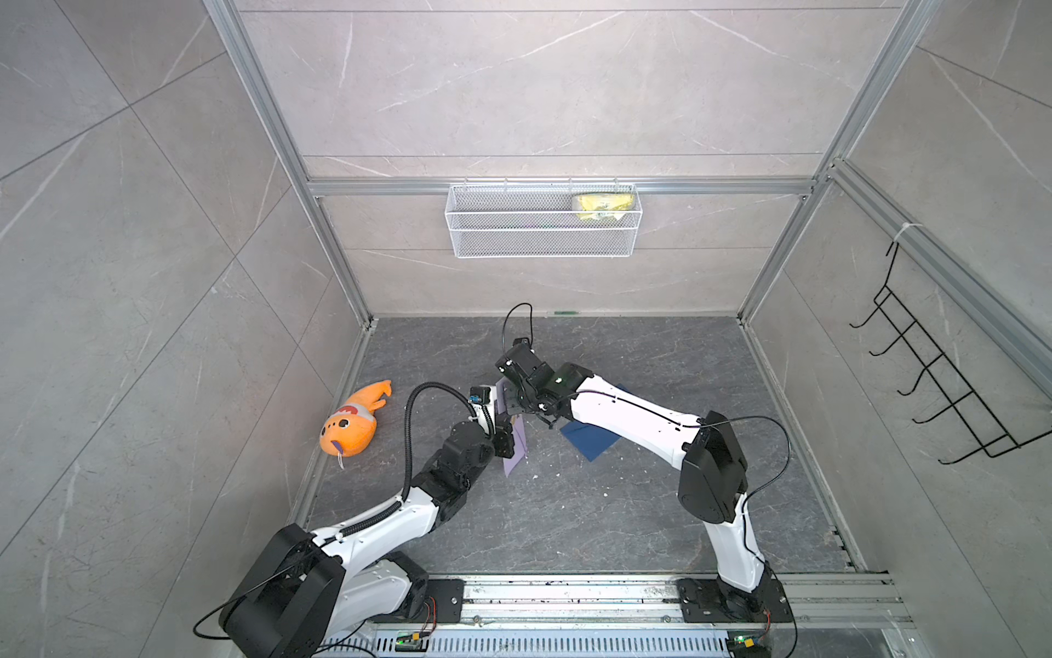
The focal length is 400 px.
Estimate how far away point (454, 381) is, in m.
1.081
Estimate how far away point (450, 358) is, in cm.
112.8
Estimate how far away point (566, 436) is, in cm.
97.1
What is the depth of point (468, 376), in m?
1.094
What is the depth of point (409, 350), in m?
1.152
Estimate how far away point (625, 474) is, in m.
0.914
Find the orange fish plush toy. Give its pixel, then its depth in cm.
(348, 431), 88.4 cm
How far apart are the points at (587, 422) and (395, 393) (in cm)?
63.7
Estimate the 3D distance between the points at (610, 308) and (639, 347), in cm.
17.6
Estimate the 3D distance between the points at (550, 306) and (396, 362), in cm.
48.5
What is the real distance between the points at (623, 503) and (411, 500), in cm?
48.9
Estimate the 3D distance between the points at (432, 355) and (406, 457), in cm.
54.9
